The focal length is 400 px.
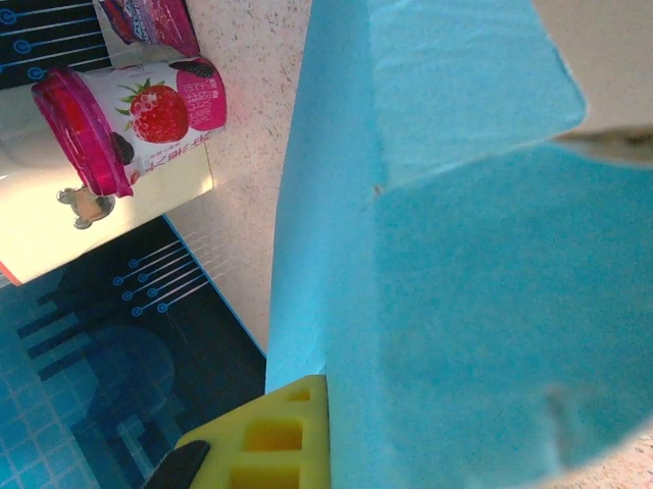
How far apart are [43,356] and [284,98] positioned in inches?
25.74

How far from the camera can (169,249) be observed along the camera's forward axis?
78.5 centimetres

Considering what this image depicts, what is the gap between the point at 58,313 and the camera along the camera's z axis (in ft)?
2.25

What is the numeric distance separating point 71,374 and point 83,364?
0.02m

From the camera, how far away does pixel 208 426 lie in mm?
68

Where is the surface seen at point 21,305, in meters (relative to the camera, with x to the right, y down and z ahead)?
(-0.527, 0.097, 0.680)

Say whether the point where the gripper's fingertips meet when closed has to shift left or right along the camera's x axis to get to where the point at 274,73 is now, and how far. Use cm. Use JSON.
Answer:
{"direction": "left", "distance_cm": 3.4}

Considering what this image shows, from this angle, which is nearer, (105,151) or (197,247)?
(105,151)

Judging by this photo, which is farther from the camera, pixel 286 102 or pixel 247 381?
pixel 247 381

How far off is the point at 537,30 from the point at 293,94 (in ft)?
0.48

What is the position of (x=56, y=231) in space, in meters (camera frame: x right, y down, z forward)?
(-0.235, -0.015, 0.342)

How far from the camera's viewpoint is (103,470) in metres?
0.59

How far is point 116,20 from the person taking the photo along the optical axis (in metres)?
0.33

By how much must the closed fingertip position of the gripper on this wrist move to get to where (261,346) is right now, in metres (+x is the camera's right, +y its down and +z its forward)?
(-0.112, 0.129, 0.570)

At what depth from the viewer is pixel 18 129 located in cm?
30.7

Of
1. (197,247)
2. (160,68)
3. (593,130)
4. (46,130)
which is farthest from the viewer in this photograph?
(197,247)

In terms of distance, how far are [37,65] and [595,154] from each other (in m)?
0.63

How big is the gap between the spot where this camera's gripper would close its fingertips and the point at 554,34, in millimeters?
121

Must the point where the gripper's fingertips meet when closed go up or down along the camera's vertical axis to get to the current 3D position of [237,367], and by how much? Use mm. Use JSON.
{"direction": "down", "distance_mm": 174}

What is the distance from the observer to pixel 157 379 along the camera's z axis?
66.4 cm

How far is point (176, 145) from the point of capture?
0.989ft

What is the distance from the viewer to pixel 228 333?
0.73 metres

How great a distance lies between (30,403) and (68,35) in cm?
54.1

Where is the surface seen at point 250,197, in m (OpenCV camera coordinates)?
(-0.072, -0.048, 0.370)

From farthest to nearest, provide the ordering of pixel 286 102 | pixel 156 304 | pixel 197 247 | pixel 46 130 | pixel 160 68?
pixel 156 304
pixel 197 247
pixel 46 130
pixel 160 68
pixel 286 102

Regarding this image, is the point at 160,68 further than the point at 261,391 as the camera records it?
No
